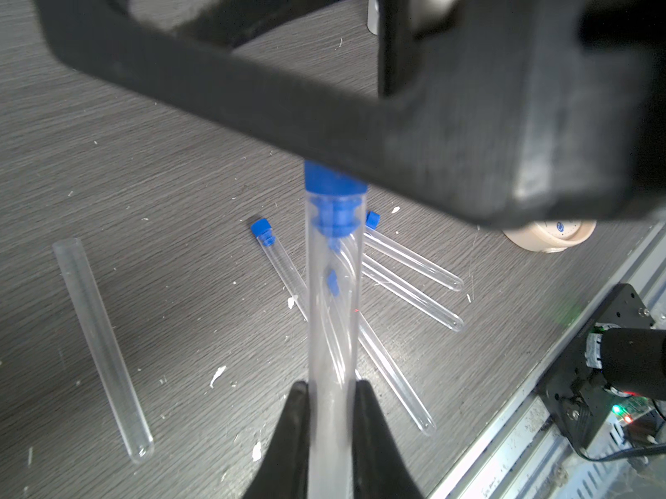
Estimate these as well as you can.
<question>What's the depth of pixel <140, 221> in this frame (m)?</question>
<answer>Looks like 0.211 metres.</answer>
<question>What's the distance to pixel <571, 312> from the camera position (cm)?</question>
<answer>33.6 centimetres or so.</answer>
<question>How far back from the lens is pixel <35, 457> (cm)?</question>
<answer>Depth: 16.9 centimetres.</answer>
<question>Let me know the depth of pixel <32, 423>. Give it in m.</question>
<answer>Pixel <32, 423> sits about 0.171 metres away.</answer>
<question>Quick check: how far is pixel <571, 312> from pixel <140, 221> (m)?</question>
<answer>Roughly 0.453 metres in a straight line.</answer>
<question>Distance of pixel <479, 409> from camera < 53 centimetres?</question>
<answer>yes</answer>
